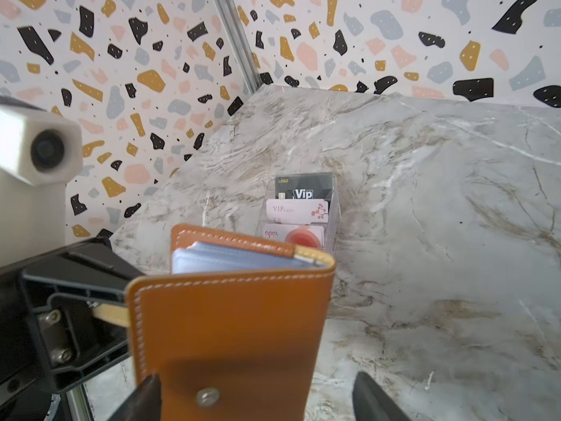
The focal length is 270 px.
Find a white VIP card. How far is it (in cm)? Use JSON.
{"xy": [301, 212], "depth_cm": 36.8}
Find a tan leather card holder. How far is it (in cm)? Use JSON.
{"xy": [226, 330], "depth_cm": 10.5}
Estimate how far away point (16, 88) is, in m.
0.49
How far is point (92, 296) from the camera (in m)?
0.13
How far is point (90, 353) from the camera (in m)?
0.14
